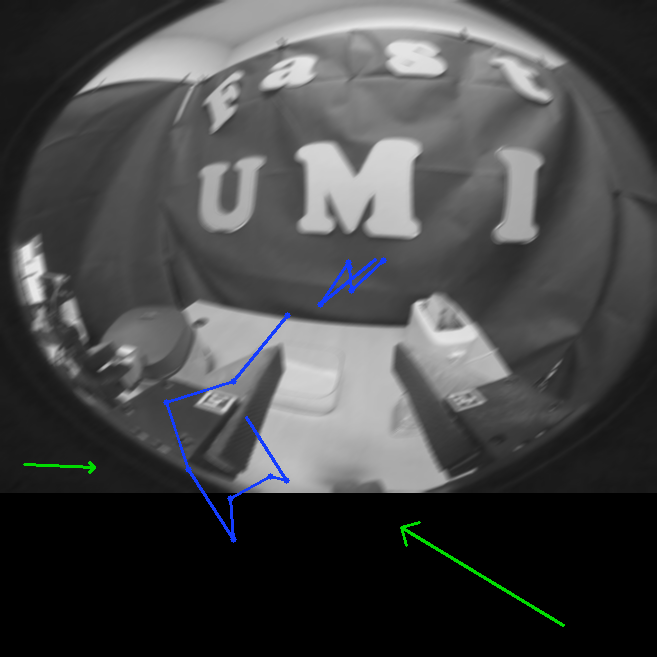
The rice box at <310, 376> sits 41.6 centimetres from the camera.
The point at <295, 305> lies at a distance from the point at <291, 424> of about 47.1 centimetres.
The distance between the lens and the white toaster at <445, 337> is 38.7 centimetres.
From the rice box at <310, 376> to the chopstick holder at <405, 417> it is 23.1 centimetres.
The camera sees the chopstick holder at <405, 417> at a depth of 27.8 centimetres.
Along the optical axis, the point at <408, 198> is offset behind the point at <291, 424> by 24.5 centimetres.
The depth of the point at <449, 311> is 44.3 centimetres.
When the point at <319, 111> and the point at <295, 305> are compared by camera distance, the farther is the point at <295, 305>.
